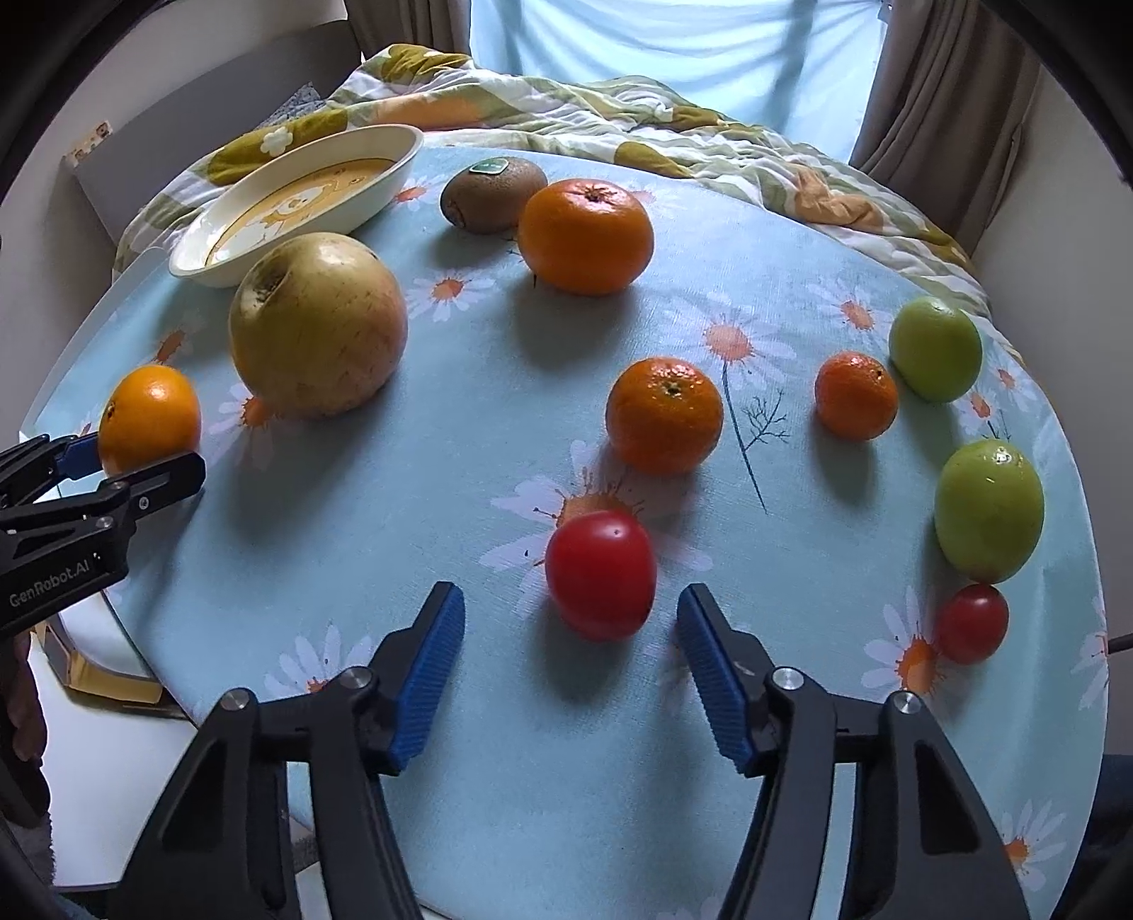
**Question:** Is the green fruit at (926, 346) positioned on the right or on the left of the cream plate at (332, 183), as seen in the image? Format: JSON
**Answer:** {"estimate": "right"}

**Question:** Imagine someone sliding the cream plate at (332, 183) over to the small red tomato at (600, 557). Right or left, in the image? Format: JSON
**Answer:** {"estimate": "right"}

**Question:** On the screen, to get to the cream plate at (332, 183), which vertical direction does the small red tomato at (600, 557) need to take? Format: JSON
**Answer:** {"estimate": "up"}

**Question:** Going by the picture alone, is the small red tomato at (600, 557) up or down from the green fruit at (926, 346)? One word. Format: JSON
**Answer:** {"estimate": "down"}

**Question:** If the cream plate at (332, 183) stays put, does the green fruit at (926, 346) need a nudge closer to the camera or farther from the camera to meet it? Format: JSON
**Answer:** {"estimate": "farther"}

